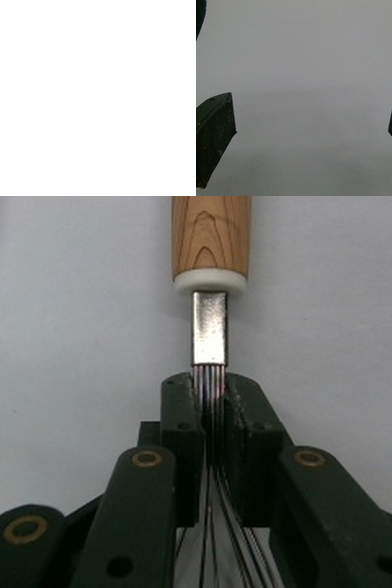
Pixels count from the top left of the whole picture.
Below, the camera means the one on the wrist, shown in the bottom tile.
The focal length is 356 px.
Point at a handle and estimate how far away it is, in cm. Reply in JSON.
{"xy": [211, 232], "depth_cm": 9.7}
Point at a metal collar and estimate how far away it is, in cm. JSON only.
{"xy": [211, 329], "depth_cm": 9.0}
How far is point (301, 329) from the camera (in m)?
0.108
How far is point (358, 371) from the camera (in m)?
0.105
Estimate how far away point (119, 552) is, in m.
0.050
